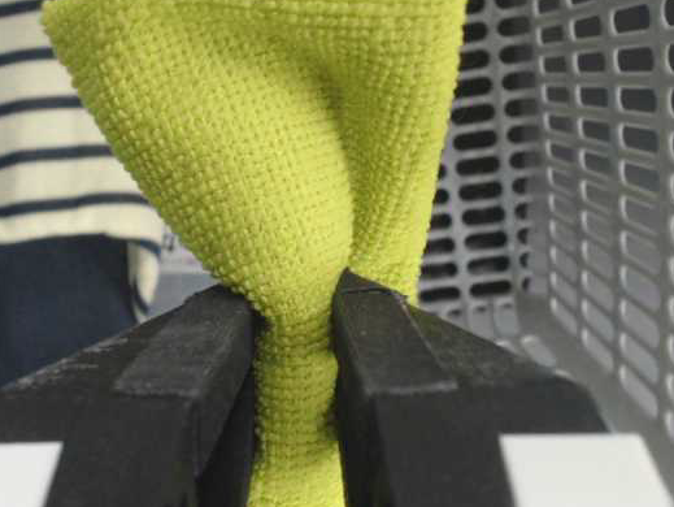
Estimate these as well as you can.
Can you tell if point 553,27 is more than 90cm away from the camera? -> No.
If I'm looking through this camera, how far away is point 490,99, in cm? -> Roughly 41.3cm.
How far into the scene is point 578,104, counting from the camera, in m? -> About 0.358m.
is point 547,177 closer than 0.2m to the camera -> No.
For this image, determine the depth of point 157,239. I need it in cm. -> 33.2cm, roughly.
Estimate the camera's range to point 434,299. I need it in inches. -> The camera is 17.4in from point 434,299.
